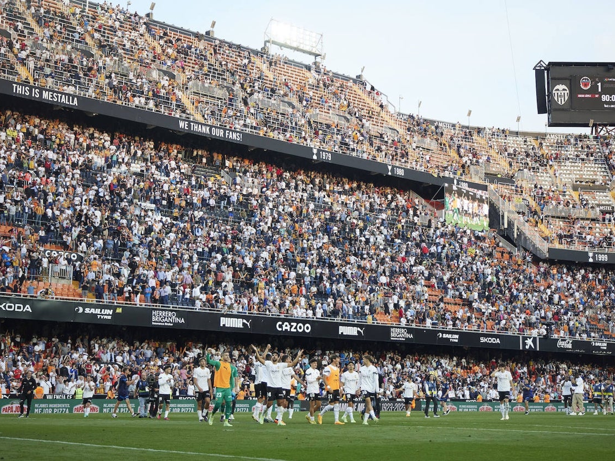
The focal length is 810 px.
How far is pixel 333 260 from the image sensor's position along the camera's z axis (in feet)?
151

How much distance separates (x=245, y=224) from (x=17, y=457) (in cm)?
3211

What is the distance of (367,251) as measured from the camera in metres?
48.7

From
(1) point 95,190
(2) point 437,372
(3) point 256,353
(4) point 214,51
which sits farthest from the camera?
(4) point 214,51

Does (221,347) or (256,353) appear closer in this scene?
(256,353)

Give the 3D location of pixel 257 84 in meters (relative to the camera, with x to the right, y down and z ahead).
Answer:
(-3.34, -9.74, 53.85)

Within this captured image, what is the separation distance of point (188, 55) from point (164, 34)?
221cm

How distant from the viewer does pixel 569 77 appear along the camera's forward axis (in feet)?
208

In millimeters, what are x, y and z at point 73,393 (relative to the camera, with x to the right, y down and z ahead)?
(-9330, 6523, 32332)

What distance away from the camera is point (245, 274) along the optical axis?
41319mm

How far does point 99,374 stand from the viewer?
33.8 m

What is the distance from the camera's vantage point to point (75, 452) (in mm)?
13461

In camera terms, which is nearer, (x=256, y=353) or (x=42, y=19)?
(x=256, y=353)

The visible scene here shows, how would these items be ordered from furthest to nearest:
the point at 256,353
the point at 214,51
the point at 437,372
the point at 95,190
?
the point at 214,51 → the point at 437,372 → the point at 95,190 → the point at 256,353

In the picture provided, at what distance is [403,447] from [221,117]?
35.2m

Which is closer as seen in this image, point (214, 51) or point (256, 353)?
point (256, 353)

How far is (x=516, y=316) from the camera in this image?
164 ft

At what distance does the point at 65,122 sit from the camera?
42495 millimetres

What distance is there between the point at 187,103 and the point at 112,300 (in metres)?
16.2

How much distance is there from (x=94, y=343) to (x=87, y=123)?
1326cm

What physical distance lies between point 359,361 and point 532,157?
106 ft

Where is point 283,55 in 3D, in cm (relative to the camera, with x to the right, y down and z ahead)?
(-185, -1322, 6119)

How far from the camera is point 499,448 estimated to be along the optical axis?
1576 cm
